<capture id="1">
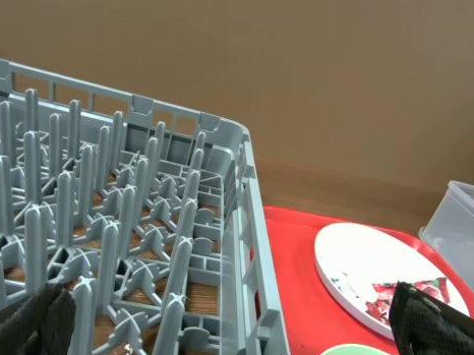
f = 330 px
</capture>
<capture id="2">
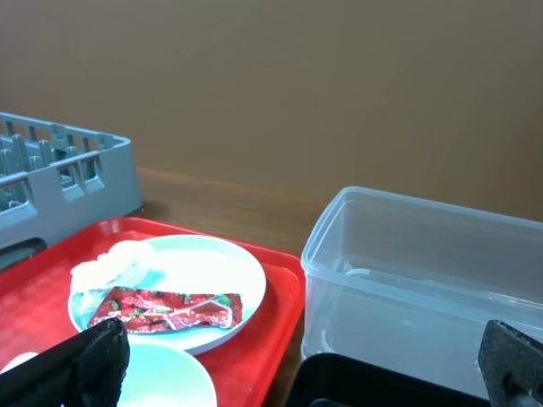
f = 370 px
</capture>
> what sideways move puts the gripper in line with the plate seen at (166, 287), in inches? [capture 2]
Left 5.7 inches.
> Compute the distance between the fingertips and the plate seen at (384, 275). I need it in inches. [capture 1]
14.3 inches.
